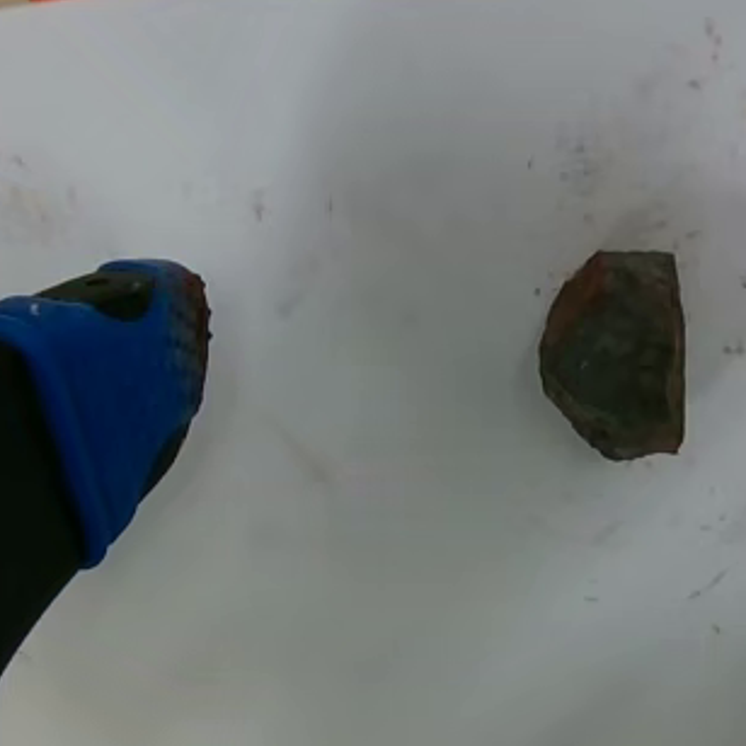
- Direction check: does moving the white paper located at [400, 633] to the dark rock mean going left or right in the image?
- Right.
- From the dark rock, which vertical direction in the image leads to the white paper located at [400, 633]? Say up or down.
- Down.
